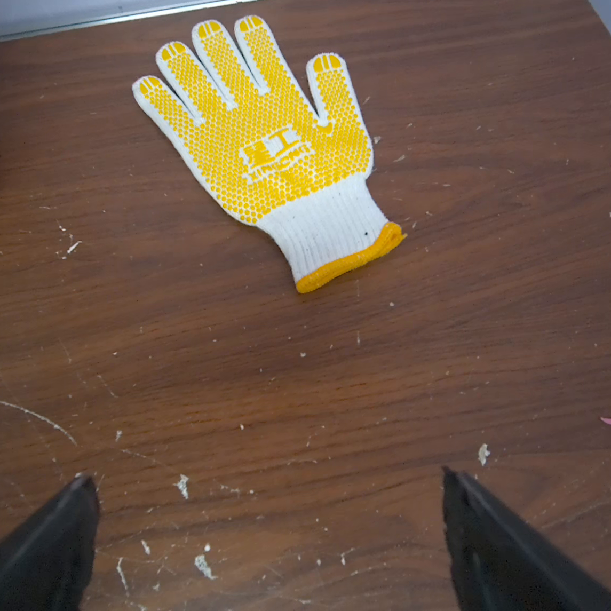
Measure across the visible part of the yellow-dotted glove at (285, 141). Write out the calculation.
Real size ≈ 13.3 cm
Edges: (214, 197), (353, 89)
Apparent size = √((353 - 214)² + (197 - 89)²) = 176 px
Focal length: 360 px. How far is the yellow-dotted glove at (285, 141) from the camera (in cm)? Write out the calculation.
Depth = focal length × real size / apparent size = 360 × 13.3 / 176 = 27.2 cm
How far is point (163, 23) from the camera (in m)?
0.30
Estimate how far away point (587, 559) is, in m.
0.18
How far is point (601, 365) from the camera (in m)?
0.21
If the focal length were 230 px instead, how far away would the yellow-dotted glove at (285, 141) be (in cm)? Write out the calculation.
Depth = focal length × real size / apparent size = 230 × 13.3 / 176 = 17.4 cm
